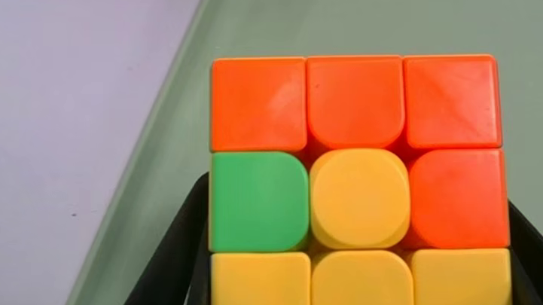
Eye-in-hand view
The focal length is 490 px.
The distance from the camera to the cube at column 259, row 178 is 9.9 centimeters.
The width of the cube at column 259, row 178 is 2.0 centimeters.
